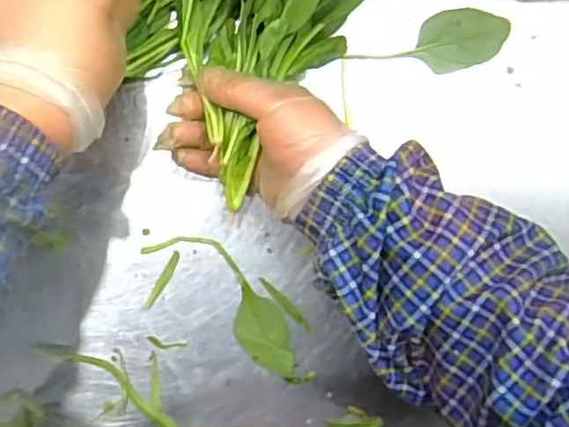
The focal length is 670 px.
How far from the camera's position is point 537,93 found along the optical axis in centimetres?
47.6

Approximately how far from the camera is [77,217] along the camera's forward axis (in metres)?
0.443

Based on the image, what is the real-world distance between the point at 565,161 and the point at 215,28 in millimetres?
262

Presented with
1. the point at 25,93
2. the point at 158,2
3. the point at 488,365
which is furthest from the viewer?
the point at 158,2

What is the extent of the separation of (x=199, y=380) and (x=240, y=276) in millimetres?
75

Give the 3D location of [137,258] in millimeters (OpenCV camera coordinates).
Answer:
(-100, 30, 456)

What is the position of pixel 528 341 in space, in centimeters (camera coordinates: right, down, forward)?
(12.1, 6.3, 34.0)

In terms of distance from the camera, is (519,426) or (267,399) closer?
(519,426)

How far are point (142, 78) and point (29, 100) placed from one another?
126 mm

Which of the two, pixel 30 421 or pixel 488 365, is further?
pixel 30 421

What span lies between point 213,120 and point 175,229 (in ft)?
0.282

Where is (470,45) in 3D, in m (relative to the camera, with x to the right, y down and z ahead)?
(0.132, -0.119, 0.466)

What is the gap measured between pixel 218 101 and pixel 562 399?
0.249 m

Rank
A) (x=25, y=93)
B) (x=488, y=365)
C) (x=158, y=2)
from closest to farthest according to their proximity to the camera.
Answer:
(x=25, y=93) < (x=488, y=365) < (x=158, y=2)

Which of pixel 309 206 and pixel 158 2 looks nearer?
pixel 309 206

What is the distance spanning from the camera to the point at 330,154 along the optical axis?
375 millimetres

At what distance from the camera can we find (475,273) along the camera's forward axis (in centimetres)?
36.5

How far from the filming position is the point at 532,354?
1.128ft

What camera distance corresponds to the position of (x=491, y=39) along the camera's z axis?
47.0cm

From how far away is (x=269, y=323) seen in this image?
1.527 ft

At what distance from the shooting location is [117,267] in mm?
456

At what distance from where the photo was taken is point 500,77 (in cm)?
48.1
